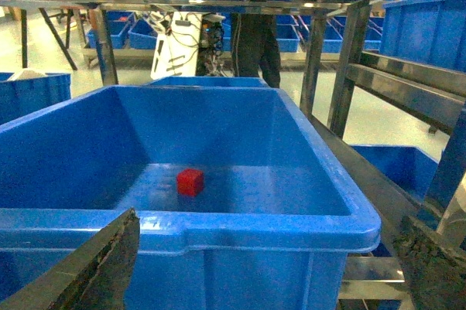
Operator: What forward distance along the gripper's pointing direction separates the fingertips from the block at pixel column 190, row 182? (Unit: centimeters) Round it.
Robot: 36
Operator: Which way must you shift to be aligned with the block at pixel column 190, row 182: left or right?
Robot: left
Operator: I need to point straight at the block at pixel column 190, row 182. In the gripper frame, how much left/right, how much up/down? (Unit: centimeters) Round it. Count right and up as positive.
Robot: -10, -25
